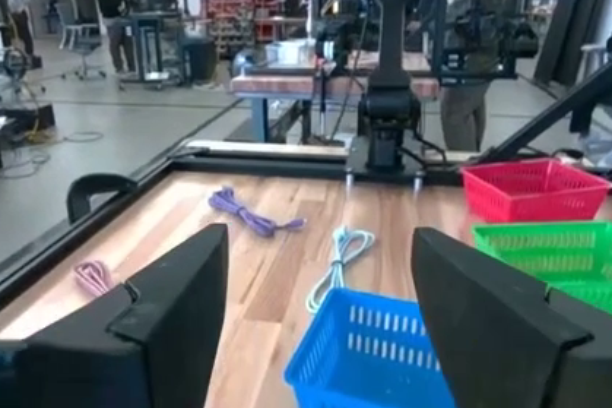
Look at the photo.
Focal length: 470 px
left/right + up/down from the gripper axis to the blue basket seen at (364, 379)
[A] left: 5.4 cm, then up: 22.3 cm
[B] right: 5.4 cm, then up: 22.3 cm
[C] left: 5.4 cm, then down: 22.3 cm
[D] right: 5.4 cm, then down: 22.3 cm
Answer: D
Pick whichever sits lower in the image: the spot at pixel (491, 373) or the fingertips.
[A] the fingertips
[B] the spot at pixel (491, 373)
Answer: B
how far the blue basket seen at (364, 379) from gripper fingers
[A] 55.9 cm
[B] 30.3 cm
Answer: B
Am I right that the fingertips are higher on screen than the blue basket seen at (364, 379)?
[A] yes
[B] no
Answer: A
